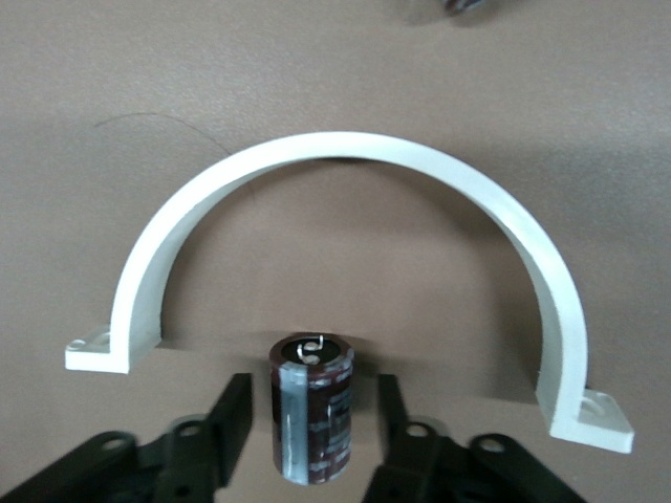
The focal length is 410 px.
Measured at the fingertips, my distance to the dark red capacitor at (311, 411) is 0.030 m.
